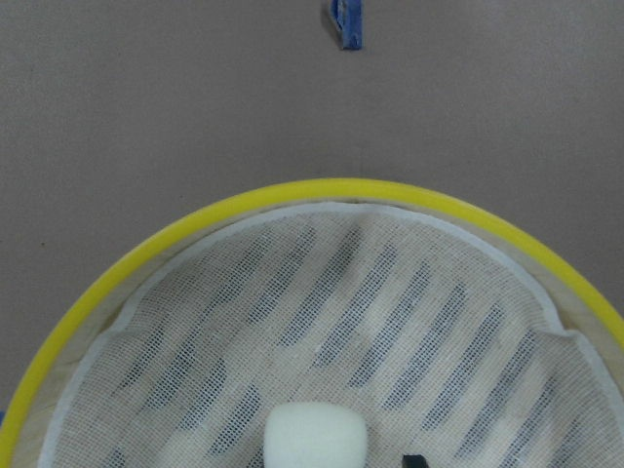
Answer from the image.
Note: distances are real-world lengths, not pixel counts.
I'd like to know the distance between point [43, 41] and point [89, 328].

My estimate is 16.0 cm.

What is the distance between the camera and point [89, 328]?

It's about 15.1 cm away.

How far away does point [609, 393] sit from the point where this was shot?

15.5 cm.

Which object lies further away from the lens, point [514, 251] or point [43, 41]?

Point [43, 41], it's more distant.

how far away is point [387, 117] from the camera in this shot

Around 21.5 cm.

